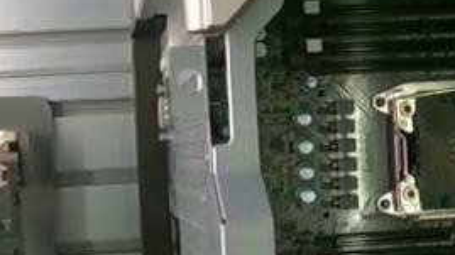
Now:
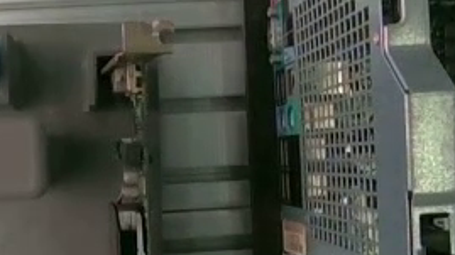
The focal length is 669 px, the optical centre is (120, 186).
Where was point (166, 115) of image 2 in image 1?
[62, 188]
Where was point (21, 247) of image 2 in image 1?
out of view
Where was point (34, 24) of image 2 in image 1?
out of view
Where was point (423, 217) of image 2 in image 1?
out of view
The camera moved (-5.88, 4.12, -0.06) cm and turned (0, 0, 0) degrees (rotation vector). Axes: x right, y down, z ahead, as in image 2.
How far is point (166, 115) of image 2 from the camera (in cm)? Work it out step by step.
In image 1: (62, 188)
Lens distortion: small
Without the rotation = (62, 188) rotated by (0, 0, 0) degrees = (62, 188)
Shift in x = 62 - 166 = -104 px
Pixels from centre = 62 - 120 = -58 px
Depth = (focal length · move right - pixels from centre · move ahead) / shift = (669 · (-5.88) - (-58) · (-0.06)) / (-104) = (-3933.72 - 3.48) / (-104) = -3937.2 / (-104) = 37.9 cm
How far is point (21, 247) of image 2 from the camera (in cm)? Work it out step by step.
In image 1: out of view, so can't triangulate
Depth by eye ≈ 37.2 cm
